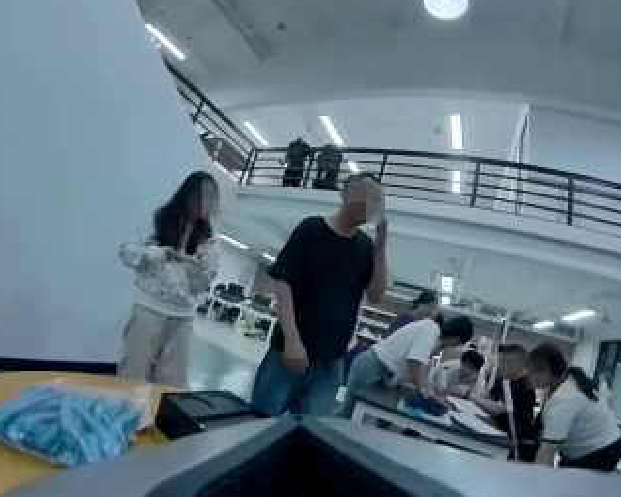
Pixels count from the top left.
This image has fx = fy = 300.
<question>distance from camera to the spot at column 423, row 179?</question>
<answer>3995 mm from the camera.</answer>
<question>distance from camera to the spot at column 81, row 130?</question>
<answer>1486 mm from the camera.</answer>
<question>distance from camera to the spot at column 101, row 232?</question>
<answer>1753 mm from the camera.</answer>
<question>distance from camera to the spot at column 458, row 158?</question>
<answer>3627 mm from the camera.</answer>
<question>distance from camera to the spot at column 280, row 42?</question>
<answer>4388 mm from the camera.</answer>
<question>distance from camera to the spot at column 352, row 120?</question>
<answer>5382 mm from the camera.</answer>
